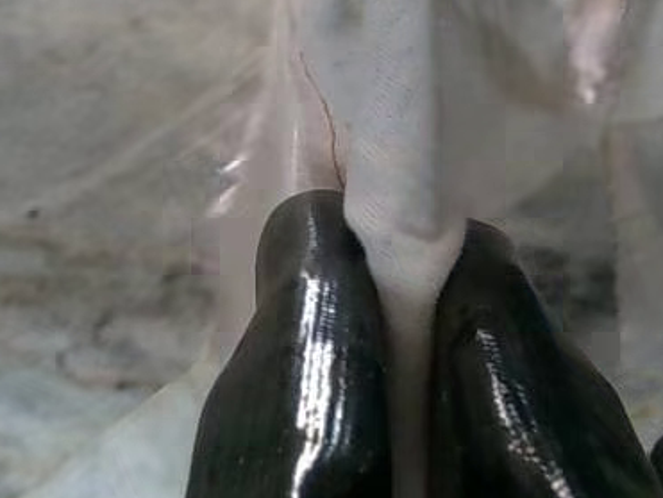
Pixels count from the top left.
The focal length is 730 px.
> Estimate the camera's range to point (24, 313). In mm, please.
679 mm
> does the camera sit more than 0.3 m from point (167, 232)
Yes
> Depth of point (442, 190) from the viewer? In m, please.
0.070 m
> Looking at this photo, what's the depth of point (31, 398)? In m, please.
0.672 m
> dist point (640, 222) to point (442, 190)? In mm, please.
711 mm
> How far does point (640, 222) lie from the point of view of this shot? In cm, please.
71.4 cm
